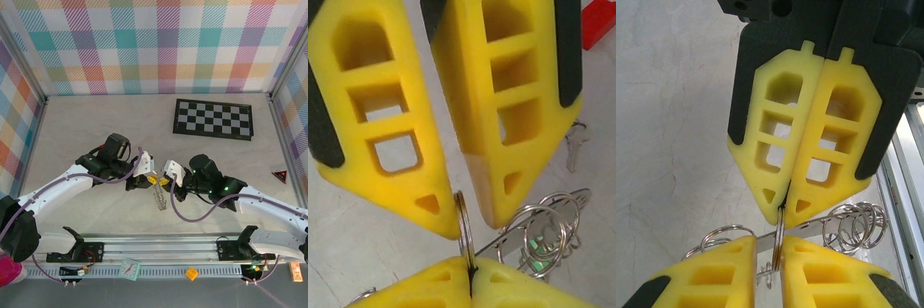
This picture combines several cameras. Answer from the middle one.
> how far away is the red block near 602,18 from the camera in this shot
A. 372 millimeters
B. 537 millimeters
C. 775 millimeters
A
> From this vantage point, how far off is pixel 607,96?
A. 216 millimeters
B. 342 millimeters
C. 137 millimeters
D. 542 millimeters
B
> What is the distance between the camera and the small key near 572,147?
A. 706 millimeters
B. 469 millimeters
C. 311 millimeters
C
> From the camera, how far is pixel 477,74?
A. 39 millimeters
B. 20 millimeters
C. 76 millimeters
C
